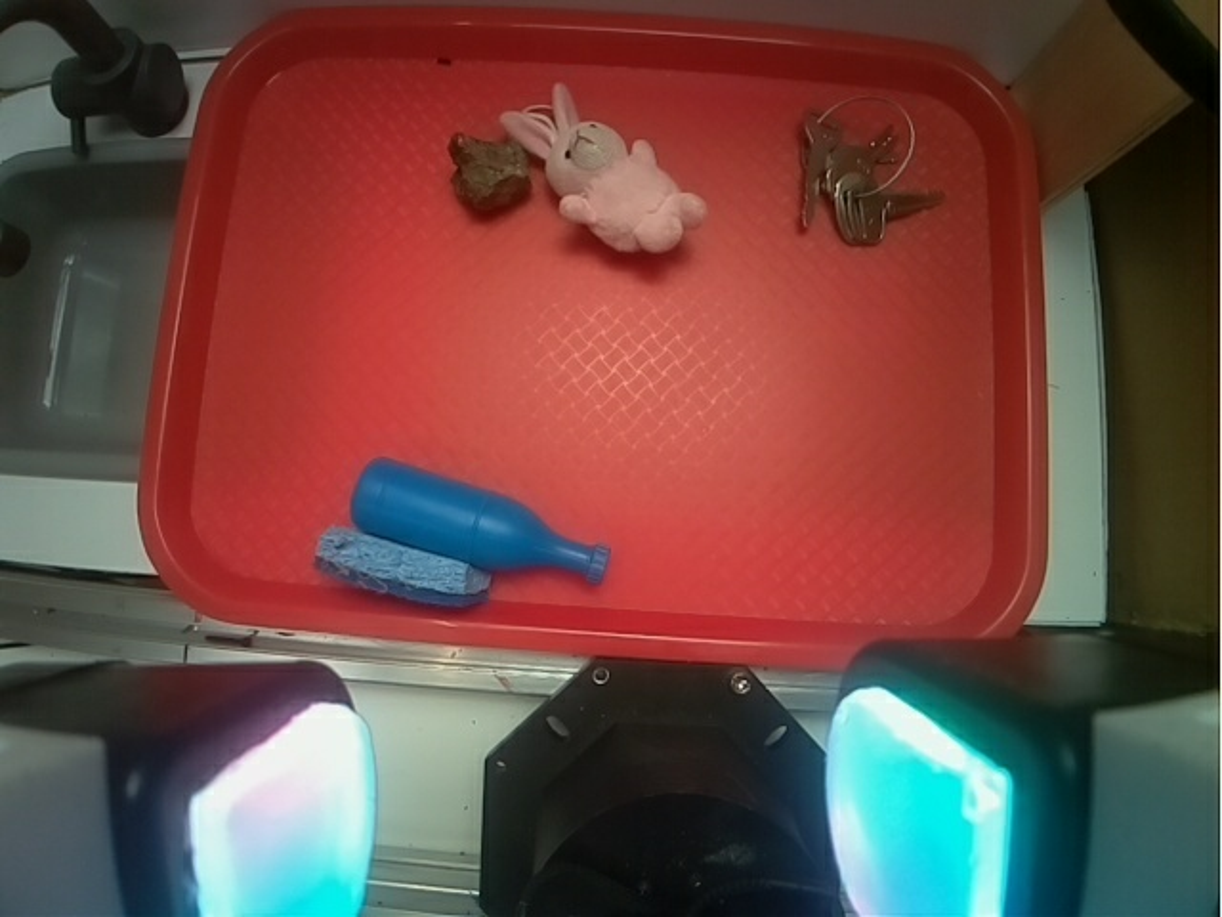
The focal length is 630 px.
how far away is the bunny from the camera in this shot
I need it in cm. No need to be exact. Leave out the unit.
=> 27
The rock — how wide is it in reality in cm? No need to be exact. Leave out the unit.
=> 4
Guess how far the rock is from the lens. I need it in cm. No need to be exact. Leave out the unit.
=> 28
